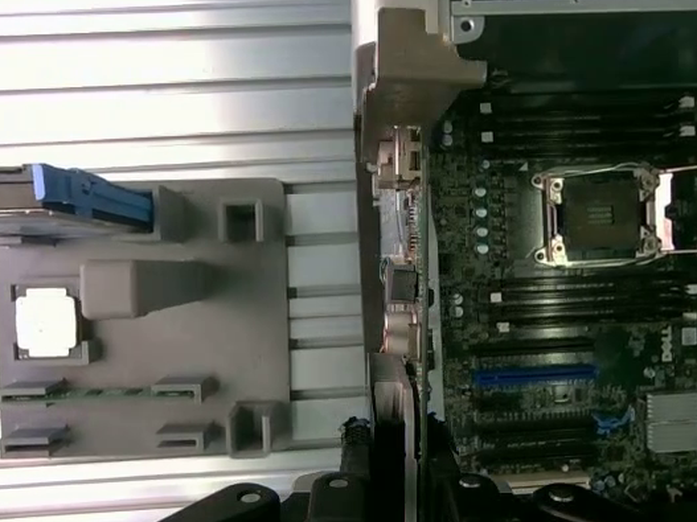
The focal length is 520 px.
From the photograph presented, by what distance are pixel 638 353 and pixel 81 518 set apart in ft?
1.480

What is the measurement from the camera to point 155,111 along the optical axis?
15.97 inches

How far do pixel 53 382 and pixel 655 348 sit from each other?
1.491 ft

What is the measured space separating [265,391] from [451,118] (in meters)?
0.250

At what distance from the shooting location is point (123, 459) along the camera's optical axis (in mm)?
407

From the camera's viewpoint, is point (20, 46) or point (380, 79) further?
point (20, 46)

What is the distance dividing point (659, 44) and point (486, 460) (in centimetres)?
29.9

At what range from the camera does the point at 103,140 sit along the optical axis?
1.335 ft

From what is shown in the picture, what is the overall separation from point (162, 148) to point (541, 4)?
28.7cm

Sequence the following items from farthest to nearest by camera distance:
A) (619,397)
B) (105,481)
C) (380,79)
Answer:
(105,481), (619,397), (380,79)

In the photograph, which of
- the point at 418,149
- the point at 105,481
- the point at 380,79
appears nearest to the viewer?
the point at 380,79

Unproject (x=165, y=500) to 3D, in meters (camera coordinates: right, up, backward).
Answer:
(-0.144, -0.189, -0.406)

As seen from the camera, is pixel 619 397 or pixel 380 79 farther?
pixel 619 397

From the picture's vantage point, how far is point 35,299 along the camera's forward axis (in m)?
0.386

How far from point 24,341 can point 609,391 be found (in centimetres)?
43.7

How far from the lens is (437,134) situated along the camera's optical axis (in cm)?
38.5

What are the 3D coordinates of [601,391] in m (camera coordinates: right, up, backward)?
(0.192, -0.100, -0.382)

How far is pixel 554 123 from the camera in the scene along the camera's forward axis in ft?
1.252

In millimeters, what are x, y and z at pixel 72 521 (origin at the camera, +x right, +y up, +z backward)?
(-217, -205, -407)

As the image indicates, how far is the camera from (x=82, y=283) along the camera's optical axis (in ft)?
0.856

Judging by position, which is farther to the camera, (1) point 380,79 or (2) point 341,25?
(2) point 341,25

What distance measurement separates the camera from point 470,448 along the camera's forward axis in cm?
38.3

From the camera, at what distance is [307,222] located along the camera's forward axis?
404 mm
